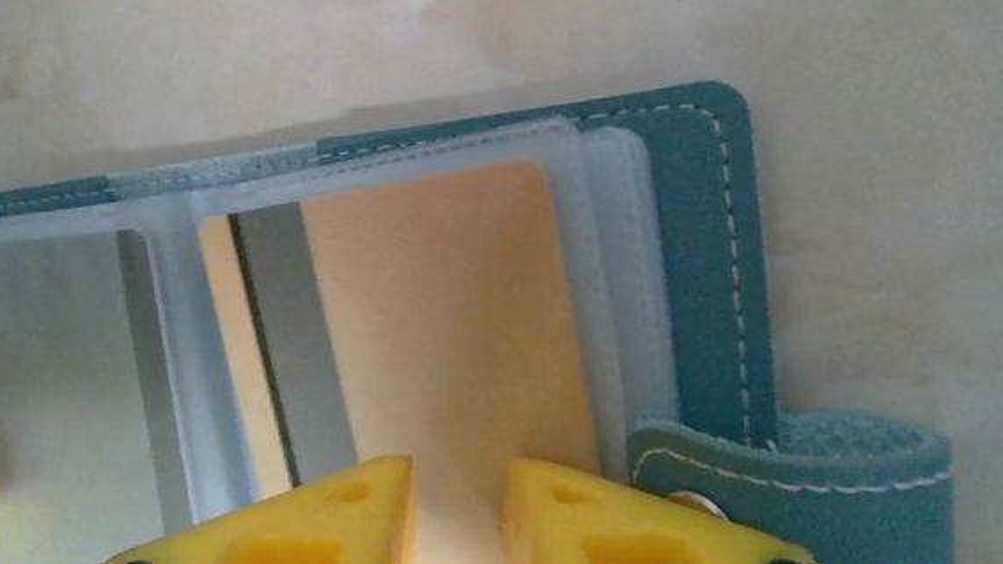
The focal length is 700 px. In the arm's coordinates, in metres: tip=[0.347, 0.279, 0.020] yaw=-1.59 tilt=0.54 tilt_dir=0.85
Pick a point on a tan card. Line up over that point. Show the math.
Tan card: pixel (429, 327)
Where the gripper would land: (473, 486)
Offset right in the image ≈ -0.005 m
Offset up in the image ≈ 0.022 m
Image right, in the arm's axes = (cos(yaw), sin(yaw)) = (cos(-1.59), sin(-1.59)) = (-0.019, -1.000)
Image up, in the arm's axes = (-sin(yaw), cos(yaw)) = (1.000, -0.019)
Move = offset right * image right + offset up * image up = -0.005 * (-0.019, -1.000) + 0.022 * (1.000, -0.019) = (0.022, 0.005) m
Target = tip + move = (0.347, 0.279) + (0.022, 0.005) = (0.369, 0.284) m
Distance to move = sqrt(0.022^2 + 0.005^2) = 0.023 m
Lined up already (within 0.02 m)? 0.023 >= 0.02, so no
